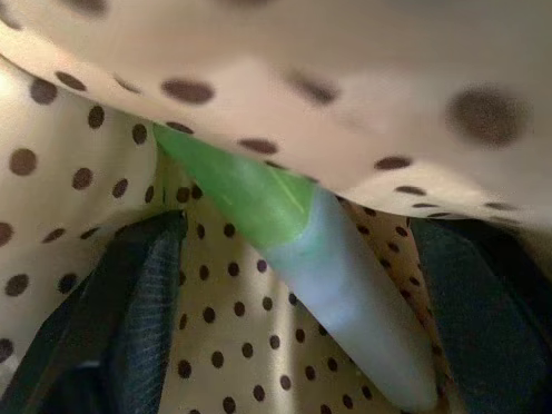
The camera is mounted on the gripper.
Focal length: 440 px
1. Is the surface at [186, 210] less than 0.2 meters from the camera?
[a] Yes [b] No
a
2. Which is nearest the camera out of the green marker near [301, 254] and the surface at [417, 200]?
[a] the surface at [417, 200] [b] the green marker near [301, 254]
a
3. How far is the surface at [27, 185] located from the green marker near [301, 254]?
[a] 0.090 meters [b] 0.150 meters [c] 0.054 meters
c
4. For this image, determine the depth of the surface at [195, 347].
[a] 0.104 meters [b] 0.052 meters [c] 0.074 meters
a
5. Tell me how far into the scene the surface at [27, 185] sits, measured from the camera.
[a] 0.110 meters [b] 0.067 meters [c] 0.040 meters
b
